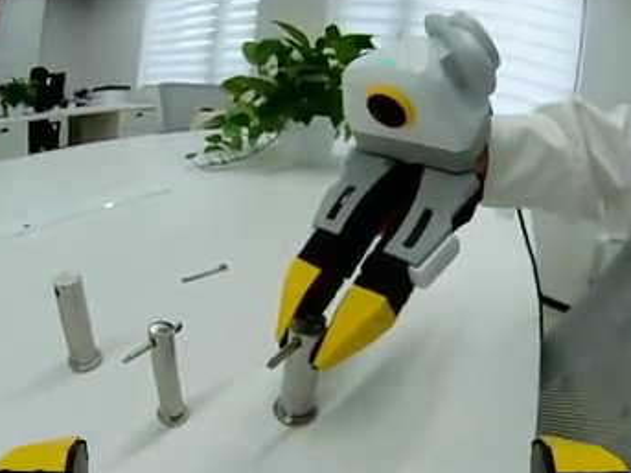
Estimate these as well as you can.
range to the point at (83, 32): 4200 mm
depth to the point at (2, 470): 60 mm
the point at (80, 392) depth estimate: 196 mm
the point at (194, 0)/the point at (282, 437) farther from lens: the point at (194, 0)
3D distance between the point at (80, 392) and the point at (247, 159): 803 mm
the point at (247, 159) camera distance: 946 mm
